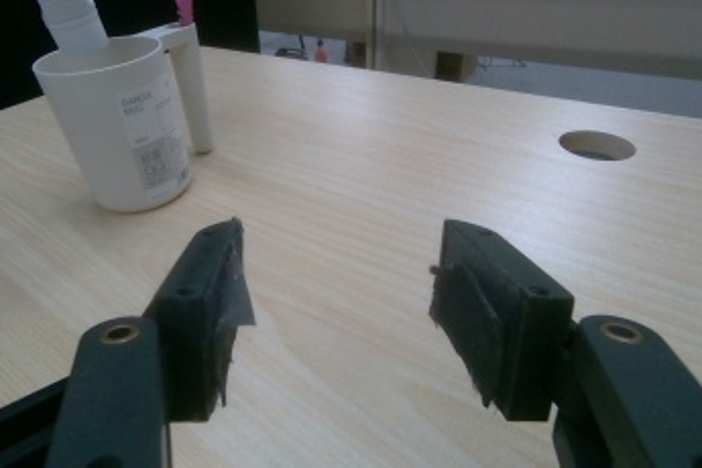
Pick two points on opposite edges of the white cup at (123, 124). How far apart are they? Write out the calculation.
Actual span ≈ 6.7 cm
Endpoints: (68, 139), (177, 110)
Apparent span = √((177 − 68)² + (139 − 110)²) = 113 px
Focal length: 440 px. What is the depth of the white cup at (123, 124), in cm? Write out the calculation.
Distance = focal length × actual span ÷ apparent span = 440 × 6.7 ÷ 113 = 26.1 cm
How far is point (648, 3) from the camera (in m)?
1.176
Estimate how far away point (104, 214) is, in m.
0.300
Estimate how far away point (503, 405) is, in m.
0.076
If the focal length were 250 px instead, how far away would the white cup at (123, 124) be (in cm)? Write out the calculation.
Distance = focal length × actual span ÷ apparent span = 250 × 6.7 ÷ 113 = 14.8 cm
